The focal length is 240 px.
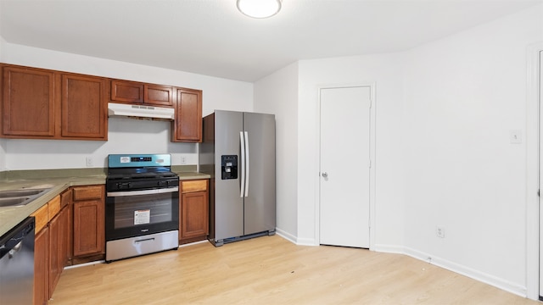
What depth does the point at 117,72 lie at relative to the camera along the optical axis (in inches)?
127

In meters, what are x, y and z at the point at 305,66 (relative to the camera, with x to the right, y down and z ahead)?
(0.45, -1.15, 3.24)

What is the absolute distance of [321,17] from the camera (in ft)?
7.21

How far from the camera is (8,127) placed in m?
2.48

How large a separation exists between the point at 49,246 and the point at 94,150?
154 centimetres

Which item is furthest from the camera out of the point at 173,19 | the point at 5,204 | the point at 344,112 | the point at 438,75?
the point at 344,112

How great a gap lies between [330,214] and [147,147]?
8.77 feet

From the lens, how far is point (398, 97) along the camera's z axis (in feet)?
9.62

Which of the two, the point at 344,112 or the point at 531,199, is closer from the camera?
the point at 531,199

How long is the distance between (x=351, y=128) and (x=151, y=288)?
274 centimetres

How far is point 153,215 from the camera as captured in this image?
115 inches

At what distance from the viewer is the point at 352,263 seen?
266 centimetres

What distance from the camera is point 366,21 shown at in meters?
2.26

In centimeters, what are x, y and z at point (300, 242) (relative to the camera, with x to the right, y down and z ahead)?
(39, 119, 322)

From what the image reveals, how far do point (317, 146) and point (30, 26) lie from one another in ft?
10.6

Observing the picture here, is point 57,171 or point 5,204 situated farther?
point 57,171

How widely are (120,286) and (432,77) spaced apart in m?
3.77

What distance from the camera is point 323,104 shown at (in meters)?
3.19

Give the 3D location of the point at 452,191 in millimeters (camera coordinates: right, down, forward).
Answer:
(1879, 400, 2527)

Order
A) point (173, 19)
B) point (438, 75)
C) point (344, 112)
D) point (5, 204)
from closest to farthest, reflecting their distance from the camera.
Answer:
point (5, 204) → point (173, 19) → point (438, 75) → point (344, 112)

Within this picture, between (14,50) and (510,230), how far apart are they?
535 cm

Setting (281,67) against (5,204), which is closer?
(5,204)

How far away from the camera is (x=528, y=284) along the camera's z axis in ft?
6.73
